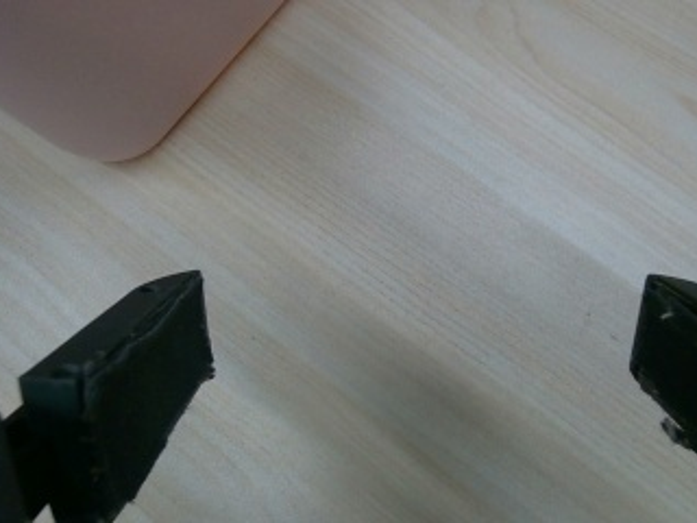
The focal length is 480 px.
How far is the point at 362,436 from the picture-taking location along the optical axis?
14.0 cm

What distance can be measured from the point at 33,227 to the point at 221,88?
0.078 metres

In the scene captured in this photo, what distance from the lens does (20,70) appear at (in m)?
0.116

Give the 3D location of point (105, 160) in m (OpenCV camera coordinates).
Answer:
(-0.079, -0.033, 0.159)

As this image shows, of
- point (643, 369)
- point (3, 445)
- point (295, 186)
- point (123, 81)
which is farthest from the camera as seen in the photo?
point (295, 186)

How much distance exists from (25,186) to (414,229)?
132 mm

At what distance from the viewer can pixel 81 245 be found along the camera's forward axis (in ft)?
0.522

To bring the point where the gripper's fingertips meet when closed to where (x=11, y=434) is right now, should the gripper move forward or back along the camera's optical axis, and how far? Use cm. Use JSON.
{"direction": "back", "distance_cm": 5.1}

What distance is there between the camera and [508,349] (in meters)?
0.143

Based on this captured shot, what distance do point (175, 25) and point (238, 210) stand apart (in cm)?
5.6

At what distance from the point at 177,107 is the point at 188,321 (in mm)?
98

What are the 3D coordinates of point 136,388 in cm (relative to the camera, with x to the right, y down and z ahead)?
(-3.1, 1.9, 7.1)

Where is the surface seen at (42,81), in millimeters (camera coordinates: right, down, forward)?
(-76, -45, 121)

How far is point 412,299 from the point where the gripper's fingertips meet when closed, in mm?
37

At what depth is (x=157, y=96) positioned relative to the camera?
149 mm

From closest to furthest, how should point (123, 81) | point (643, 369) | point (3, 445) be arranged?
point (3, 445) → point (643, 369) → point (123, 81)

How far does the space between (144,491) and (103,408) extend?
0.095 meters

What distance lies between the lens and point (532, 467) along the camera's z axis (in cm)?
13.5

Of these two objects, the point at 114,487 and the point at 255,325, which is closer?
the point at 114,487

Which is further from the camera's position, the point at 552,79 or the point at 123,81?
the point at 552,79

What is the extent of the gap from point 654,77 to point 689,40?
0.070 feet

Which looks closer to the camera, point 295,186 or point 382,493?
point 382,493

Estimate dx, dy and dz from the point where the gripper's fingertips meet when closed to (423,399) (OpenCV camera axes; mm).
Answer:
(7, 35, 30)

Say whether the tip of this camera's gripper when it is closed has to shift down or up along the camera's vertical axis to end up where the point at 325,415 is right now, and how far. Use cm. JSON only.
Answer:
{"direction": "down", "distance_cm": 4.0}

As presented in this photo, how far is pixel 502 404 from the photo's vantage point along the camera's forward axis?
139 millimetres

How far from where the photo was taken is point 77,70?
0.123m

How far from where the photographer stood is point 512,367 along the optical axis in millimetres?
142
